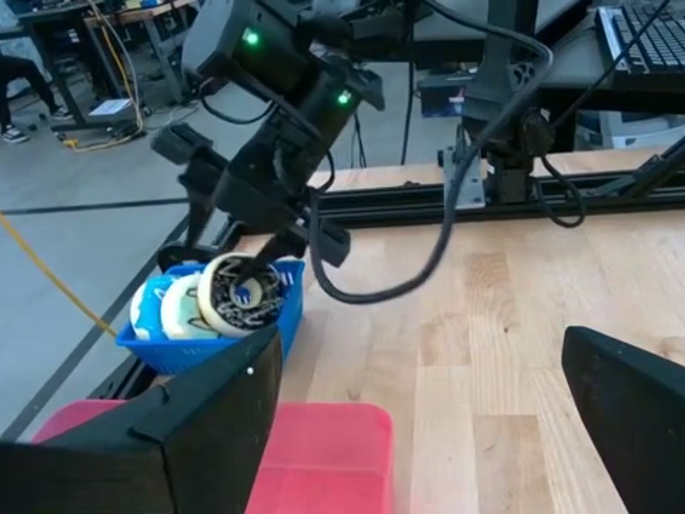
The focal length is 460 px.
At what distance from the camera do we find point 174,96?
4294 mm

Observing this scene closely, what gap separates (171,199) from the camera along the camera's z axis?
9.419 feet

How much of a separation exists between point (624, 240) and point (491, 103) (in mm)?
210

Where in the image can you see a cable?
[384, 296]

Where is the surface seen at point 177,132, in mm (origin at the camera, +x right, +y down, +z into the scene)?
(-127, -97, 372)

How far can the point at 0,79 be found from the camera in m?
3.977

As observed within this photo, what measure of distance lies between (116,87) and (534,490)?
4.647 meters

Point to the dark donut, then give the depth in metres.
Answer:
(240, 291), 0.436 metres

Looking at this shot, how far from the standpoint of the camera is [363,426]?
312 mm

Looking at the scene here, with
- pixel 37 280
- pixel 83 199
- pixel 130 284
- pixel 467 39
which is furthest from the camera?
pixel 83 199

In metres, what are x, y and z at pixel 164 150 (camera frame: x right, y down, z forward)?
(-0.137, -0.083, 0.372)

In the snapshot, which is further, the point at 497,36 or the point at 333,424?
the point at 497,36

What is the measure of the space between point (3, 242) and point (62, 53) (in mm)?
1979

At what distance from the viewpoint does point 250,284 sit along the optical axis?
44.3 cm

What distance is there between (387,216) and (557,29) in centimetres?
67.1

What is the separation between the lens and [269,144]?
365 mm

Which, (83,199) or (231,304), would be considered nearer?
(231,304)

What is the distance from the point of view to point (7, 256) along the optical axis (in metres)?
2.630

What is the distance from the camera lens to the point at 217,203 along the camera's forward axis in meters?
0.358
